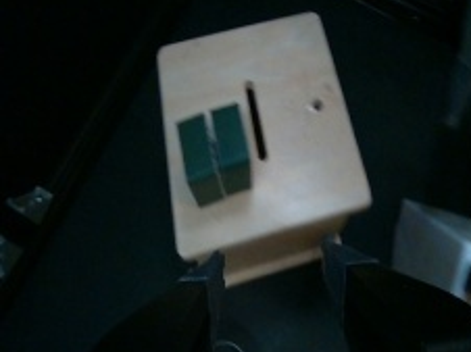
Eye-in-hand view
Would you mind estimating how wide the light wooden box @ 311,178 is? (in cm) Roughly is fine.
My estimate is 15 cm.
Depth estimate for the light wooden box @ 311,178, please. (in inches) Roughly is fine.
Depth: 10 in.
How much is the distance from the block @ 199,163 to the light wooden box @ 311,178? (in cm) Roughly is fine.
Straight line: 9 cm.
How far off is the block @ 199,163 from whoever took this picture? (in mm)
It's 218 mm away.
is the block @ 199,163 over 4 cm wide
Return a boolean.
False
